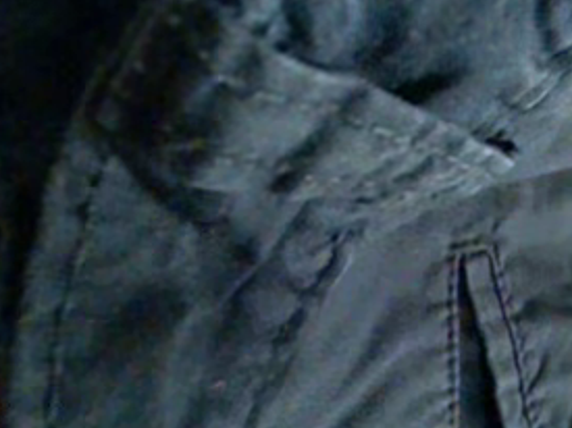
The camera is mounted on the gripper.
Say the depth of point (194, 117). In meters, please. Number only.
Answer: 0.068
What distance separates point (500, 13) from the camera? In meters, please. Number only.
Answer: 0.082
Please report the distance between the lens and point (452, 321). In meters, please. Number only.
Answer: 0.137
